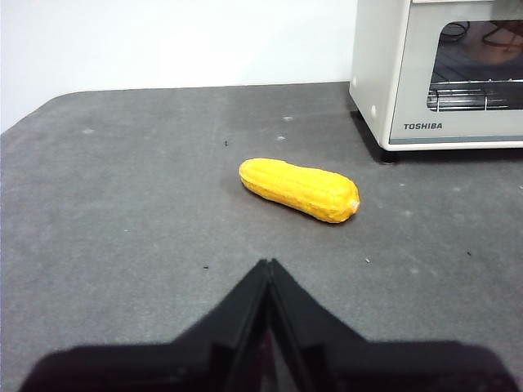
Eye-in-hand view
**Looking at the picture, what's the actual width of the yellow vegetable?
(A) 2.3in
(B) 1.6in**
B

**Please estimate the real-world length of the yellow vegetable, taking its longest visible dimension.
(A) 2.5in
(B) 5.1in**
B

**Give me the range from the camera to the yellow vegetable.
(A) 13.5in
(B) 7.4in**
A

